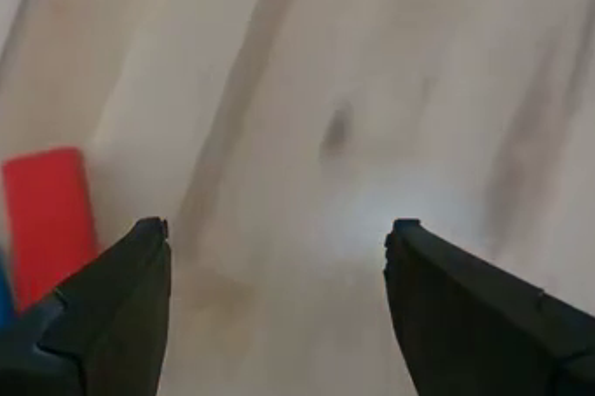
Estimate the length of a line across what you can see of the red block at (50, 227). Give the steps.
True size: about 2.9 cm
Edge pixels: (13, 233), (90, 222)
Apparent size = sqrt((90 - 13)^2 + (233 - 222)^2) = 78 px
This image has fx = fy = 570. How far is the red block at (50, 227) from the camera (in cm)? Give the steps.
Distance = focal length * true size / apparent size = 570 * 2.9 / 78 = 21.2 cm
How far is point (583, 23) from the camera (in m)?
0.225
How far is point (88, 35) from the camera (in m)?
0.239
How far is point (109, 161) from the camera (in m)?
0.228
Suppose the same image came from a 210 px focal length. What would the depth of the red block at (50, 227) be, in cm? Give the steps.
Distance = focal length * true size / apparent size = 210 * 2.9 / 78 = 7.8 cm
